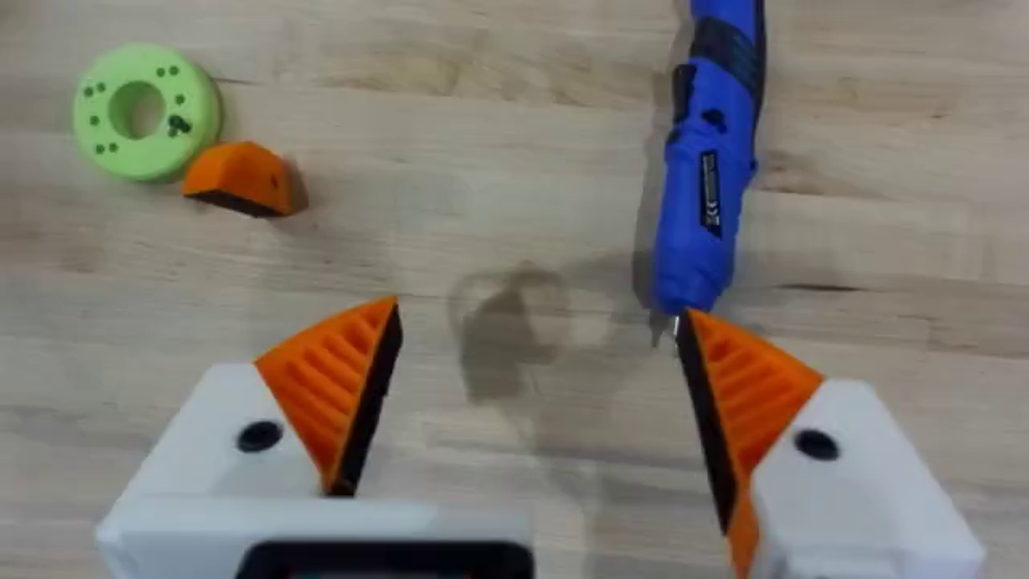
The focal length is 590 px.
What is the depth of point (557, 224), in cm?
38.2
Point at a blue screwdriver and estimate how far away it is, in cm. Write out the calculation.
Location: (719, 79)
Opposite edges: (667, 152), (756, 162)
Size in the image = √((756 − 667)² + (162 − 152)²) = 90 px
True size ≈ 5.3 cm
Depth = focal length × true size / size in the image = 590 × 5.3 / 90 = 34.7 cm
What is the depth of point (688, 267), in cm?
33.4
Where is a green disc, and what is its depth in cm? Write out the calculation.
Location: (140, 69)
Opposite edges: (74, 111), (219, 111)
Size in the image = 219 − 74 = 145 px
True size ≈ 9.0 cm
Depth = focal length × true size / size in the image = 590 × 9.0 / 145 = 36.6 cm
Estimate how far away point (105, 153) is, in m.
0.375
